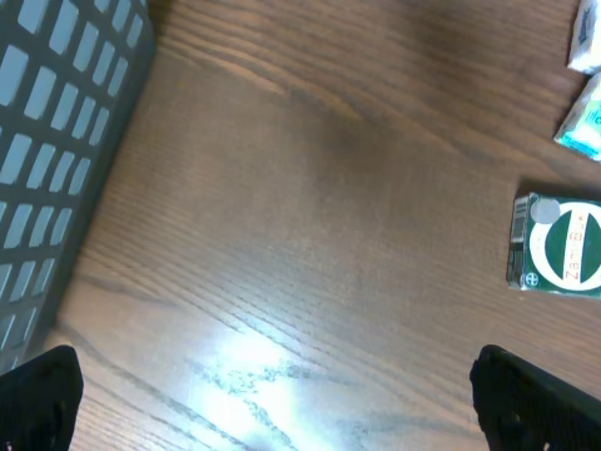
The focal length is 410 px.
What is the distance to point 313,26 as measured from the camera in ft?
1.03

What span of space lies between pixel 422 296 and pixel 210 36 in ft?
0.84

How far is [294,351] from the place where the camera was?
300 millimetres

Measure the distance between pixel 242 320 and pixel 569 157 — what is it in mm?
260

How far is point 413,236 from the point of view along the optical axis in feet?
0.98

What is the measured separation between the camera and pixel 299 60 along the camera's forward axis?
313 millimetres

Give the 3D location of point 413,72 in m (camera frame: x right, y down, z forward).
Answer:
(0.083, -0.114, 0.307)

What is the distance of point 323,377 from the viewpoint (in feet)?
0.98

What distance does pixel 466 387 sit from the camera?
29.2cm

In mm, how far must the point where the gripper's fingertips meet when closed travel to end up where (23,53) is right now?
182

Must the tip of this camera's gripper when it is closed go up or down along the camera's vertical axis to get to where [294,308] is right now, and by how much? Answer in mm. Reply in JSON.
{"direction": "down", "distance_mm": 28}

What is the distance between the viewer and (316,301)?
301mm

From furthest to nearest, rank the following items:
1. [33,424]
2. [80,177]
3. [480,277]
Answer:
[480,277]
[80,177]
[33,424]

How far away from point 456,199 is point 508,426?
232 millimetres

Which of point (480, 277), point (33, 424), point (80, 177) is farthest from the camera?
point (480, 277)

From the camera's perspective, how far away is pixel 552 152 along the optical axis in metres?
0.30

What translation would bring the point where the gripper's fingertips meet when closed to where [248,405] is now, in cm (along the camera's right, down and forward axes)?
(-3.1, 10.0, 20.5)

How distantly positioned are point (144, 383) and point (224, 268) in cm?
11.0

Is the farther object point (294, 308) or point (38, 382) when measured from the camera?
point (294, 308)

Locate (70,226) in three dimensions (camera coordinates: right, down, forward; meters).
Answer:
(-0.162, 0.000, 0.275)

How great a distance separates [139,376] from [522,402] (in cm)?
29.3

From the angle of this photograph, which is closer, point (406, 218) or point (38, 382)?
point (38, 382)

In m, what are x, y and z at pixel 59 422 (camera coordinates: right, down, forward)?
(-0.051, 0.042, 0.083)

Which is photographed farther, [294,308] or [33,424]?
[294,308]

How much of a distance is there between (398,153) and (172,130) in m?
0.17

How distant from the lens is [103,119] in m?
0.27

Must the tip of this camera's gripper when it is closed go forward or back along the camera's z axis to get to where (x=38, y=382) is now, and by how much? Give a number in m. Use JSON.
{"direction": "back", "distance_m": 0.020}
